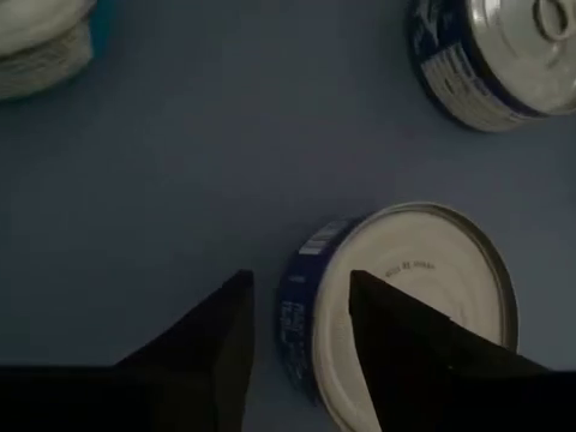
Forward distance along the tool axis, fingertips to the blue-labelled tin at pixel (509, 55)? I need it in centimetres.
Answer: 7.6 centimetres
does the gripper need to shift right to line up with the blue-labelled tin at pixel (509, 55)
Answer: Yes
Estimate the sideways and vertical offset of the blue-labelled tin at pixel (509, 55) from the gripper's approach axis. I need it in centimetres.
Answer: Right: 9.0 centimetres, up: 6.3 centimetres
